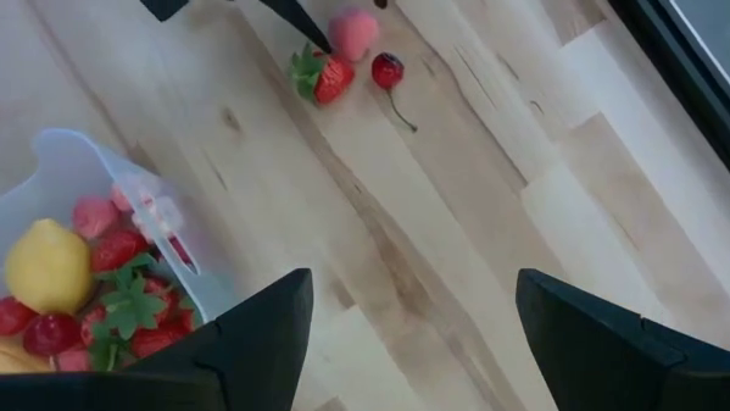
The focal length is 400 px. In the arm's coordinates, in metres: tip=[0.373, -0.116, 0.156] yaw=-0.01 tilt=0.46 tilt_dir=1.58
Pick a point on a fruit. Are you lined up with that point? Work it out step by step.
Fruit: pixel (46, 260)
Where the gripper would land: (406, 268)
Gap right in the picture ≈ -0.210 m
Gap up in the picture ≈ 0.005 m
Picture right, in the arm's axes = (cos(yaw), sin(yaw)) = (cos(-0.01), sin(-0.01)) = (1.000, -0.010)
Picture up, in the arm's axes = (-sin(yaw), cos(yaw)) = (0.010, 1.000)
Move = gap right · picture right + gap up · picture up = -0.210 · (1.000, -0.010) + 0.005 · (0.010, 1.000) = (-0.210, 0.007) m
Goal = tip + move = (0.373, -0.116) + (-0.210, 0.007) = (0.163, -0.109) m
Length of the move = √((-0.210)² + 0.007²) = 0.210 m
Lined up (within 0.02 m)? 0.210 ≥ 0.02, so no
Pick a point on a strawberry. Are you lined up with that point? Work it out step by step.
Strawberry: pixel (120, 245)
Where the gripper would land: (406, 268)
Gap right in the picture ≈ -0.173 m
Gap up in the picture ≈ 0.013 m
Picture right, in the arm's axes = (cos(yaw), sin(yaw)) = (cos(-0.01), sin(-0.01)) = (1.000, -0.010)
Picture up, in the arm's axes = (-sin(yaw), cos(yaw)) = (0.010, 1.000)
Move = gap right · picture right + gap up · picture up = -0.173 · (1.000, -0.010) + 0.013 · (0.010, 1.000) = (-0.173, 0.015) m
Goal = tip + move = (0.373, -0.116) + (-0.173, 0.015) = (0.200, -0.101) m
Length of the move = √((-0.173)² + 0.015²) = 0.174 m
Lined up (within 0.02 m)? 0.174 ≥ 0.02, so no
